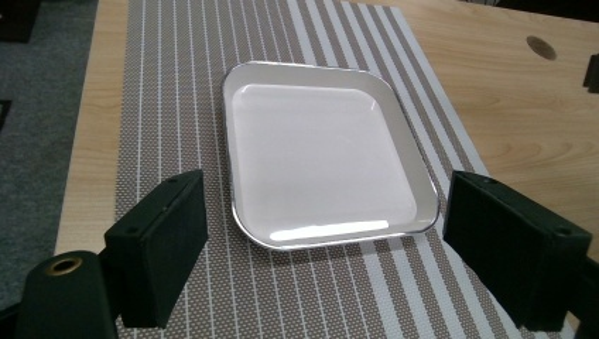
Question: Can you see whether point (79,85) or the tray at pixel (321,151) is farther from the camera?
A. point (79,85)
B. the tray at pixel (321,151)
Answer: A

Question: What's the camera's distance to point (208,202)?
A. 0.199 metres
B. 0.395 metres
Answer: A

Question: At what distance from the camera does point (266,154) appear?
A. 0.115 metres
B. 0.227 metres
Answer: B

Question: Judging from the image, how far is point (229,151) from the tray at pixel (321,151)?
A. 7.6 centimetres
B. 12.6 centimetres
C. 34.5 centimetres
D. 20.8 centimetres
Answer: A

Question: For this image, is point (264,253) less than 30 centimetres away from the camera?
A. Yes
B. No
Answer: A

